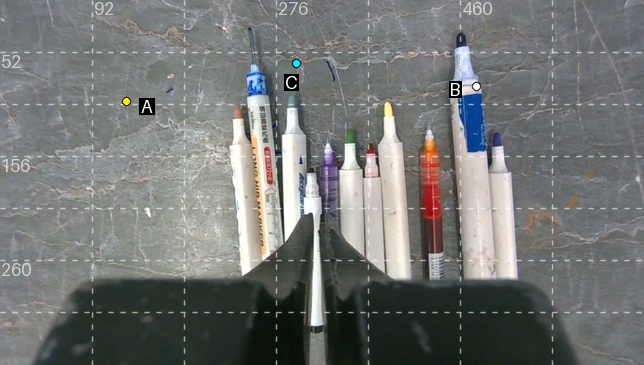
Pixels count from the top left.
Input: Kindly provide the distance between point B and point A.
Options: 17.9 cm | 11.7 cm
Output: 17.9 cm
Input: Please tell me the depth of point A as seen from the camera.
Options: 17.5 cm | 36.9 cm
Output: 17.5 cm
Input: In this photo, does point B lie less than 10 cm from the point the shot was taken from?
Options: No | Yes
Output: No
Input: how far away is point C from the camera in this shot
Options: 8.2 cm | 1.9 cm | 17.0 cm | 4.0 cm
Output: 17.0 cm
